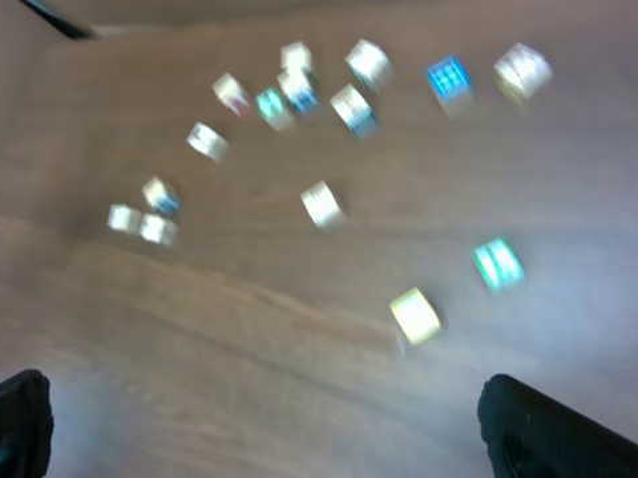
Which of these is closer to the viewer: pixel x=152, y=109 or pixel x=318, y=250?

pixel x=318, y=250

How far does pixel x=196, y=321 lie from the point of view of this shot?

Roughly 515 millimeters from the viewpoint.

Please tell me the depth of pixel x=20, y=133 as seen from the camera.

About 809 millimeters.

